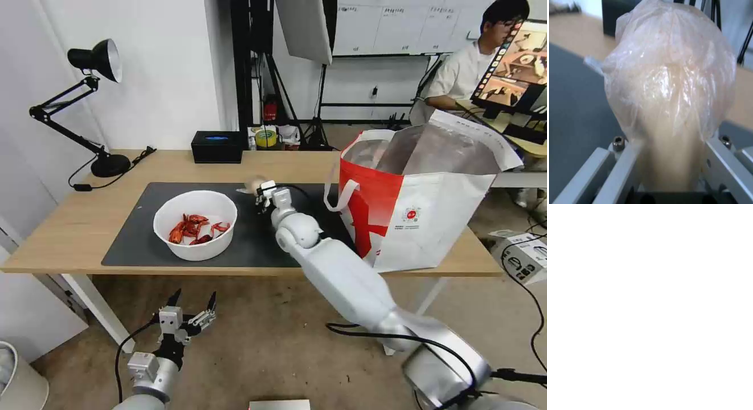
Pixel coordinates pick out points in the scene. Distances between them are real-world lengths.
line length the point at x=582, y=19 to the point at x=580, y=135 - 48.9 centimetres
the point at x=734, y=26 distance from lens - 226.8 centimetres
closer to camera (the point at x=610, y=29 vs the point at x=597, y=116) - the point at x=597, y=116
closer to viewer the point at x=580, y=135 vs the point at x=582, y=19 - the point at x=580, y=135
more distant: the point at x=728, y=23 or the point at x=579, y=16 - the point at x=728, y=23
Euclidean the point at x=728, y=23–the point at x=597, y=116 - 266.6 centimetres
